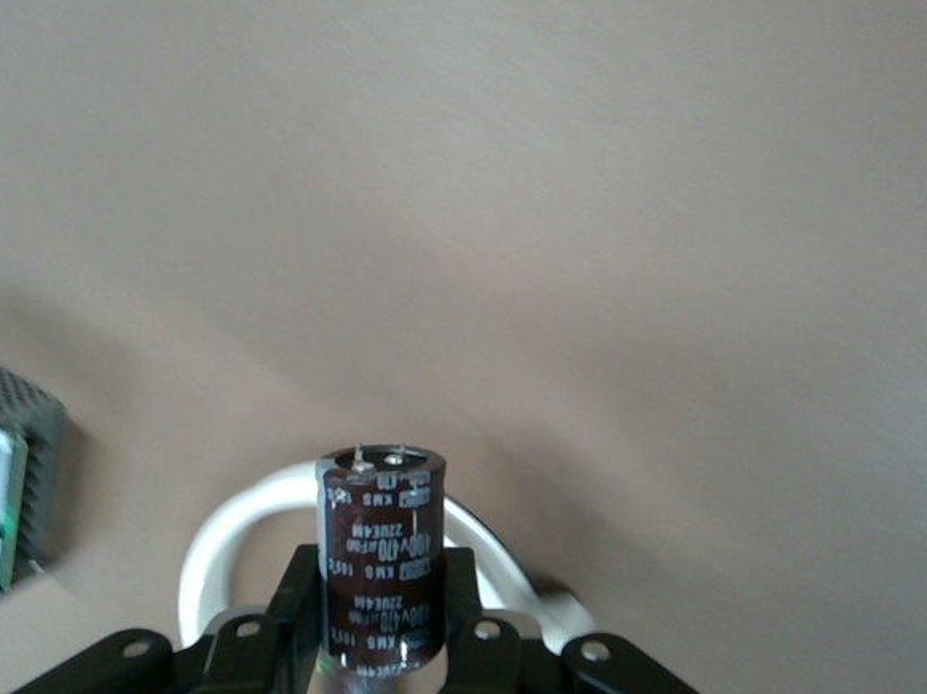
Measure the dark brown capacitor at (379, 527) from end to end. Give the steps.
Real size ≈ 5.2 cm
Opposite edges: (378, 675), (380, 446)
Size in the image = √((380 - 378)² + (675 - 446)²) = 229 px
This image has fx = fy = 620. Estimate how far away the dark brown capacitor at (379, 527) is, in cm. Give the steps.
Depth = focal length · real size / size in the image = 620 · 5.2 / 229 = 14.1 cm
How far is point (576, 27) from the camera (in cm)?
19.8
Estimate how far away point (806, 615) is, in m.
0.21
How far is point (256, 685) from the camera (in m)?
0.09
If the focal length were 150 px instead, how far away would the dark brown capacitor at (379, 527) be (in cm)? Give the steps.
Depth = focal length · real size / size in the image = 150 · 5.2 / 229 = 3.4 cm
